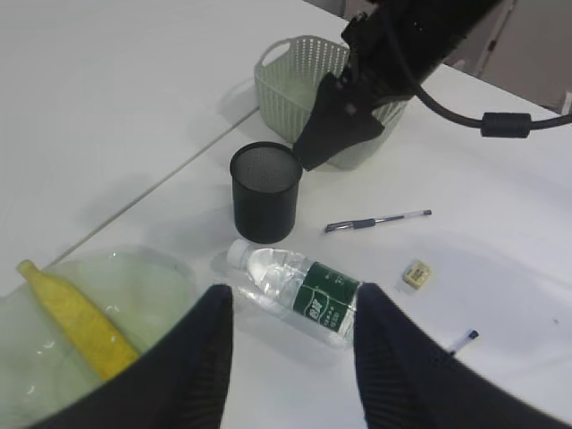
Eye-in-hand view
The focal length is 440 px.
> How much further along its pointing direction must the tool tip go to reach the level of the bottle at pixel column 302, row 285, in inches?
12
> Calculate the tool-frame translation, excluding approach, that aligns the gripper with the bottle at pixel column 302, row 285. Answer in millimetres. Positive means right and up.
[13, -179]
